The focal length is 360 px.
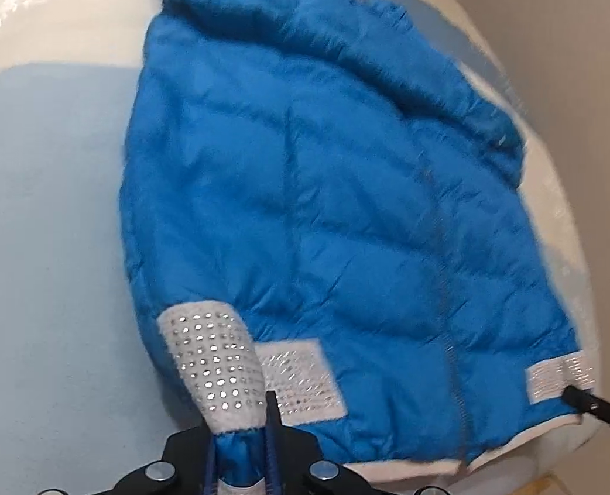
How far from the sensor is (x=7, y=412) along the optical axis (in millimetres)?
108

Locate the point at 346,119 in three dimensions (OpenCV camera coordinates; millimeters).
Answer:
(32, -94, 253)

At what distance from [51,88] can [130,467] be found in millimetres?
231

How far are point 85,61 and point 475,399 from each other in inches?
14.14

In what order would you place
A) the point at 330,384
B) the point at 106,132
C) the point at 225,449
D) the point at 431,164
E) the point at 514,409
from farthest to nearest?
1. the point at 431,164
2. the point at 514,409
3. the point at 106,132
4. the point at 330,384
5. the point at 225,449

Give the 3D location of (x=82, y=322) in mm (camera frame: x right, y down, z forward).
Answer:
(-102, 32, 142)

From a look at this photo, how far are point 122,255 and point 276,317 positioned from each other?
8.2cm

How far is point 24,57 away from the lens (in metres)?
0.175

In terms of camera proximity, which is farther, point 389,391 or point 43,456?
point 389,391

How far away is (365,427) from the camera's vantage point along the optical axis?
0.162 meters

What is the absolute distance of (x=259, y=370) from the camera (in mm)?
116

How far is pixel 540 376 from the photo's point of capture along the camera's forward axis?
271mm

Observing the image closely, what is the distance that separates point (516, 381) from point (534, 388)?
4.0cm

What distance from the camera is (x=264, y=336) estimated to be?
6.39 inches

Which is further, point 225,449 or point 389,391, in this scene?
point 389,391

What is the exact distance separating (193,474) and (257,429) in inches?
1.24

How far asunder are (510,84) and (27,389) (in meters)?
1.067

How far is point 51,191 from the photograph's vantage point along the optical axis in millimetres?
156

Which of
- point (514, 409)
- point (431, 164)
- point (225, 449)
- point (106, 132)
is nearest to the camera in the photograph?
point (225, 449)

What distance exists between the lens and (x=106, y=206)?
0.554 ft

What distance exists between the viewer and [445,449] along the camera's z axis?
7.25 inches

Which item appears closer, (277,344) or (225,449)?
(225,449)

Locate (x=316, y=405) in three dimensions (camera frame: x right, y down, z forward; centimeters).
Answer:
(0.7, 7.0, 15.1)
